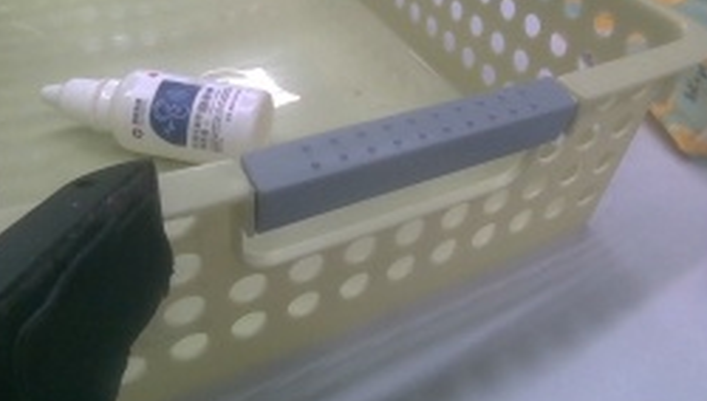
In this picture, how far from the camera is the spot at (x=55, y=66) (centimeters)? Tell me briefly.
Roughly 27.8 cm.

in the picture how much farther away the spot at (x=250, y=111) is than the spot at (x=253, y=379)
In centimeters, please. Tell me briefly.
by 3.6 cm

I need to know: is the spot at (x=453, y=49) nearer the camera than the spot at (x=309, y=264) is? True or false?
False.

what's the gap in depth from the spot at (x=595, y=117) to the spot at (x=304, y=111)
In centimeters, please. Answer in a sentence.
My estimate is 9.9 cm.

